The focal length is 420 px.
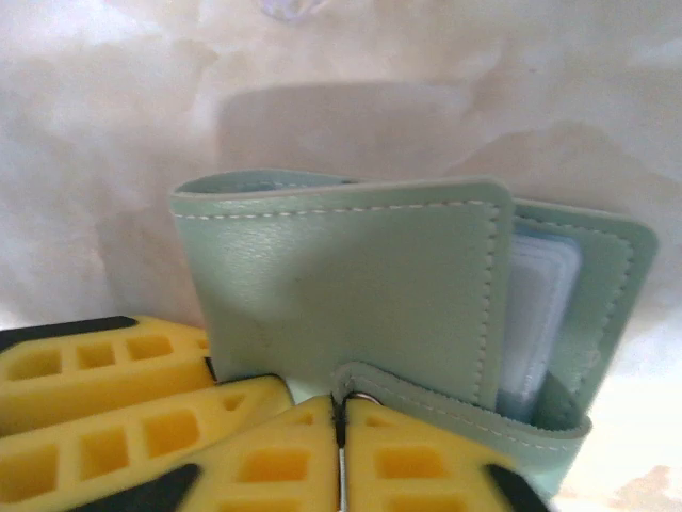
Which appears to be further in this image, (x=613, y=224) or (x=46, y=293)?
(x=46, y=293)

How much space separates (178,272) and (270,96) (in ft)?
0.18

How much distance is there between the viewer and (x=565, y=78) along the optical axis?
0.227 ft

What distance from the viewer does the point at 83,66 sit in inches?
3.67

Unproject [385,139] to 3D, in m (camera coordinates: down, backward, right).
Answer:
(-0.024, -0.082, 0.009)

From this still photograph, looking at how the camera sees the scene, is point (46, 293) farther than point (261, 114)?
Yes

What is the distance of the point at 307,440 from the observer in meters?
0.07

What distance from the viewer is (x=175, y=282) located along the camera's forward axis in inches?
4.54

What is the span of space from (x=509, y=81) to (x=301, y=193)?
1.60 inches

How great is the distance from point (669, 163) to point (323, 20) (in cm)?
6.5

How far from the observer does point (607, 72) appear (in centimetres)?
6.7

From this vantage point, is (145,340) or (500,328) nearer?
(500,328)

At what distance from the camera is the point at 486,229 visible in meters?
0.07

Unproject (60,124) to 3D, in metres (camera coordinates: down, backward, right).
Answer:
(-0.034, -0.102, -0.069)

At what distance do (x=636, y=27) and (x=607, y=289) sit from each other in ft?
0.14

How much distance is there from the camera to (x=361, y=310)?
83 mm

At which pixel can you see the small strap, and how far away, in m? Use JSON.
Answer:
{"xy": [458, 411], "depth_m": 0.085}

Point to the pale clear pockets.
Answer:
(538,309)

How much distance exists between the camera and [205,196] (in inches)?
3.00
